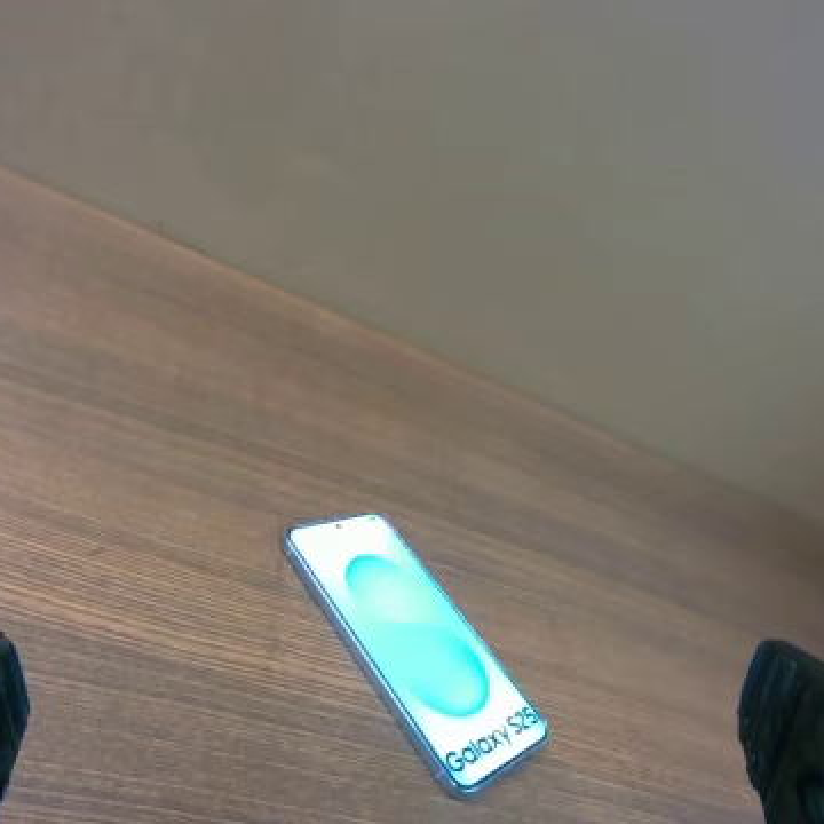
Input: Needed: the hand-frame displacement taking the fingertips to the phone located at (468,717).
A) right by 3 cm, up by 19 cm, forward by 16 cm B) left by 3 cm, up by 19 cm, forward by 16 cm C) right by 3 cm, down by 19 cm, forward by 16 cm D) left by 3 cm, down by 19 cm, forward by 16 cm
Output: C
